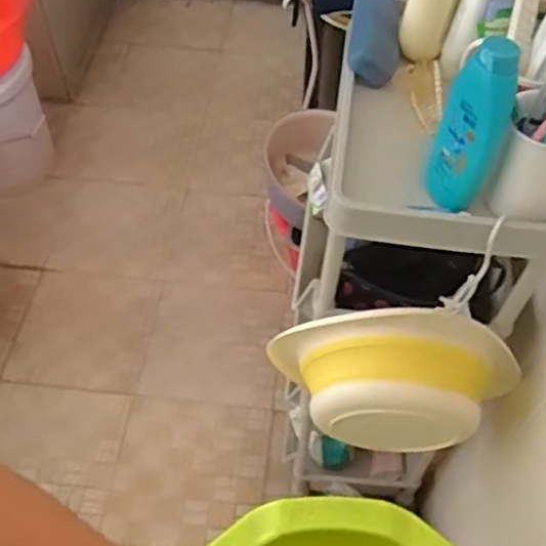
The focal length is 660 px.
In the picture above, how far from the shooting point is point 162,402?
1.649 meters

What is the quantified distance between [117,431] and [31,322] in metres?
0.416

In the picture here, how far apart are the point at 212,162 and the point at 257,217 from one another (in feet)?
0.974

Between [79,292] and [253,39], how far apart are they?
3.327 feet

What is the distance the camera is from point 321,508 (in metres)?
0.647

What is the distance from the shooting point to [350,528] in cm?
63.5

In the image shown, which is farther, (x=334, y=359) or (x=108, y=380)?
(x=108, y=380)

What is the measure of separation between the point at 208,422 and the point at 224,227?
23.18 inches

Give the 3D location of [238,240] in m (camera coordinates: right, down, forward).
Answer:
(-0.100, -0.095, 1.896)

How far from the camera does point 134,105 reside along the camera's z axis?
2.201m

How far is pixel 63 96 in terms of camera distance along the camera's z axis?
2.221 meters

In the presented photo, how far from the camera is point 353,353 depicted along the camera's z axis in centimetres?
74.9

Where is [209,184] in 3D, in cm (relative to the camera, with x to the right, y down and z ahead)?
(-19.7, -27.5, 204.5)

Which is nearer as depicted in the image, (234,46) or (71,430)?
(71,430)

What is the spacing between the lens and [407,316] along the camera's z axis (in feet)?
2.276

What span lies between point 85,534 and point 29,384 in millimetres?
1373

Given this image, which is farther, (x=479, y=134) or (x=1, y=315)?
(x=1, y=315)

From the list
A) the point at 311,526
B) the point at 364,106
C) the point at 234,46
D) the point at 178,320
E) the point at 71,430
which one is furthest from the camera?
the point at 234,46

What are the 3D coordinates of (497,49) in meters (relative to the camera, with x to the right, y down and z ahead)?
(0.168, -0.167, 0.482)

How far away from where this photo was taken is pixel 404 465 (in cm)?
137.0

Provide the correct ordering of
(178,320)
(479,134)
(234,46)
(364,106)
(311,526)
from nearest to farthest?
1. (479,134)
2. (311,526)
3. (364,106)
4. (178,320)
5. (234,46)

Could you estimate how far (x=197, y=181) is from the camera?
80.88 inches

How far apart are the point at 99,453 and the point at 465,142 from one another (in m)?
1.290
